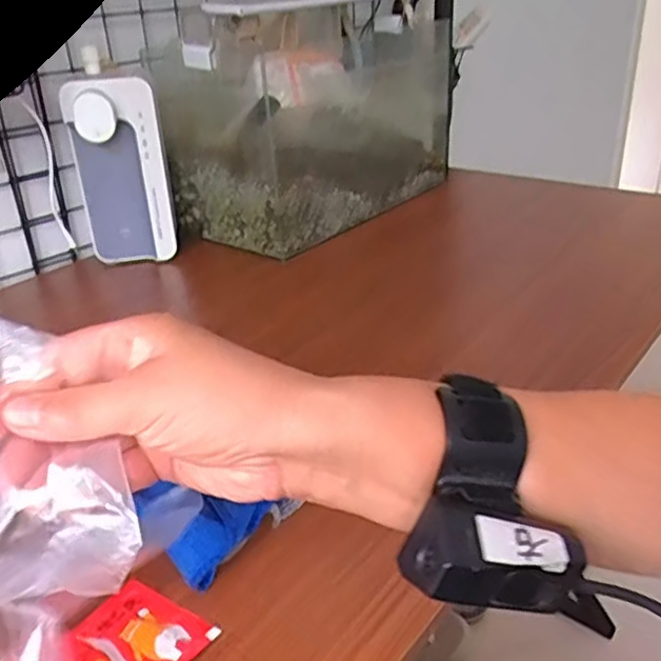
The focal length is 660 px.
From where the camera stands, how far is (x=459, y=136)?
2.26 m

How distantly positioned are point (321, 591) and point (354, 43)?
766mm

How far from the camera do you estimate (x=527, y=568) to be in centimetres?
24.4

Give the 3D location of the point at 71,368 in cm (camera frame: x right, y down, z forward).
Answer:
(-10.8, 1.6, 27.6)

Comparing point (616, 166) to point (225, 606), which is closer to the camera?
point (225, 606)

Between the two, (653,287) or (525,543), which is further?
(653,287)

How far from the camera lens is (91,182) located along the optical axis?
27.86 inches

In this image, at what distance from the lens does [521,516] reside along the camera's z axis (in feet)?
0.87

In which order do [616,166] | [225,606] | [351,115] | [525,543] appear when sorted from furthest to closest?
[616,166], [351,115], [225,606], [525,543]

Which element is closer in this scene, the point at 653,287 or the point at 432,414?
the point at 432,414

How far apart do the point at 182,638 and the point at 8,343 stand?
162 mm

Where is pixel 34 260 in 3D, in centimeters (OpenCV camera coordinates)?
(-33.8, -8.0, 75.7)

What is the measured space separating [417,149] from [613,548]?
27.09 inches

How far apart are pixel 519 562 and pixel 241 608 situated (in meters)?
0.15

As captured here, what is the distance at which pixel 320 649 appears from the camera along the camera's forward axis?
0.30 metres

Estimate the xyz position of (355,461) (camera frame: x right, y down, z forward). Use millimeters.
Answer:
(10, 52, 264)

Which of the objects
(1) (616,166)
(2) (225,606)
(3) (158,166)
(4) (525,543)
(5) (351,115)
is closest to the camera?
(4) (525,543)

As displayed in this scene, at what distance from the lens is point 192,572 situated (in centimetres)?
34.1

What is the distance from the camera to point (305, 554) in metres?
0.34

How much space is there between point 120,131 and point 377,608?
556 millimetres

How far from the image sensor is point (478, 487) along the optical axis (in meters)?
0.27

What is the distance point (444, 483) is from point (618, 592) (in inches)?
3.28

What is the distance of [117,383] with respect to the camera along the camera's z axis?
0.851 feet
